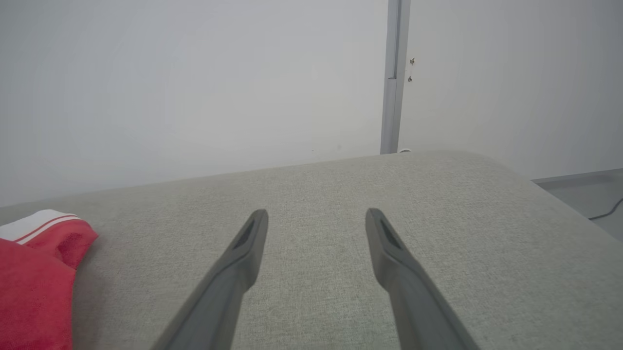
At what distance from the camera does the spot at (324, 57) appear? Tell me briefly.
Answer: Maybe 490mm.
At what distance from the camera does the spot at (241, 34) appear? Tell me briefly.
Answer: Maybe 454mm.
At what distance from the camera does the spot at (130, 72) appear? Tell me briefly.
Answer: Maybe 461mm.
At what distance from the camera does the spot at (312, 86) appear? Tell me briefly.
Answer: Maybe 517mm.
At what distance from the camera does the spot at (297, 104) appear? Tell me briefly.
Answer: Maybe 532mm.
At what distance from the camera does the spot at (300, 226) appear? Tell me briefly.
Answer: Maybe 260mm.
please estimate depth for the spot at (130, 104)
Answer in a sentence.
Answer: It's 489mm away.
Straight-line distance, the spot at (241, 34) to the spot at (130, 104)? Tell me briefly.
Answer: Straight line: 273mm.
